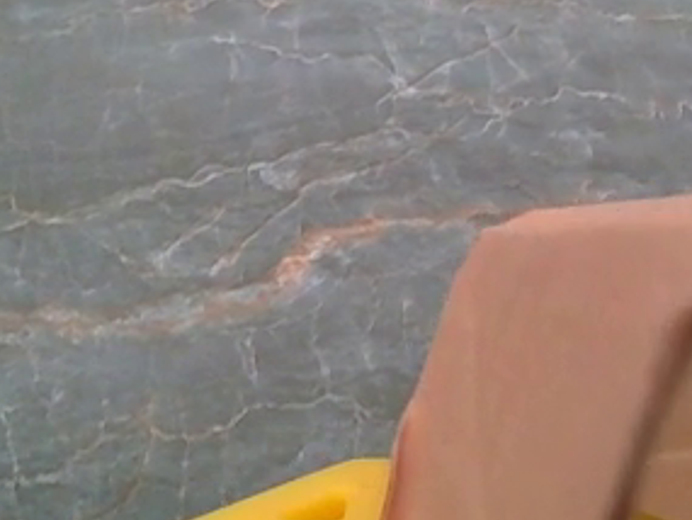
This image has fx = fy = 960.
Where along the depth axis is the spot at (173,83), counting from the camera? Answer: about 26.6 centimetres
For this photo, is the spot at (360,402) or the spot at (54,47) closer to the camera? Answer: the spot at (360,402)
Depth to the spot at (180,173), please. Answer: about 24.6 centimetres
